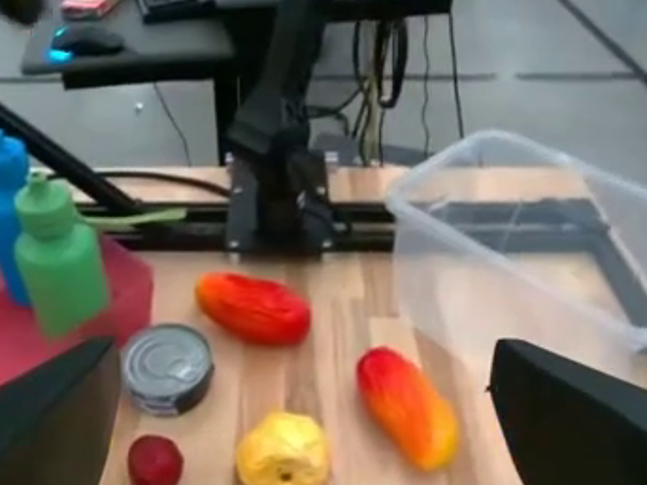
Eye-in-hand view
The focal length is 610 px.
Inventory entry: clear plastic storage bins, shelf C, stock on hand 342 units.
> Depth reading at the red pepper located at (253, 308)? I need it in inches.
roughly 23.4 inches
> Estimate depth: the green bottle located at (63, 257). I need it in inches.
roughly 19.7 inches
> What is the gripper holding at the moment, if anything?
The gripper isn't holding anything.
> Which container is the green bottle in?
The green bottle is in the red bin on the left.
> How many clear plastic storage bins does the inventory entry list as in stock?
The entry lists 342 units in stock.
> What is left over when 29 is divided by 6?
The remainder is 5.
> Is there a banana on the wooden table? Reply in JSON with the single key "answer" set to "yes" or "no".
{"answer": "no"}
